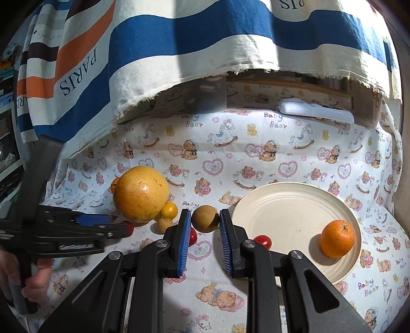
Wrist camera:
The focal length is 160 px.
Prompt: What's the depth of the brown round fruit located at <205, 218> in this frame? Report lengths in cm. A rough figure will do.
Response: 12

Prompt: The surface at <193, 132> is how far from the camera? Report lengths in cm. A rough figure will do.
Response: 25

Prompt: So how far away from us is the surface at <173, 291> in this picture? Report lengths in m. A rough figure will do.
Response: 0.13

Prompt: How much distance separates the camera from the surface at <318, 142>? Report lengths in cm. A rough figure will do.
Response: 21

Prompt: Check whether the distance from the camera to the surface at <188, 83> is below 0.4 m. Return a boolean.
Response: true

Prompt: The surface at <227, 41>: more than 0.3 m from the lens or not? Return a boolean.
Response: false

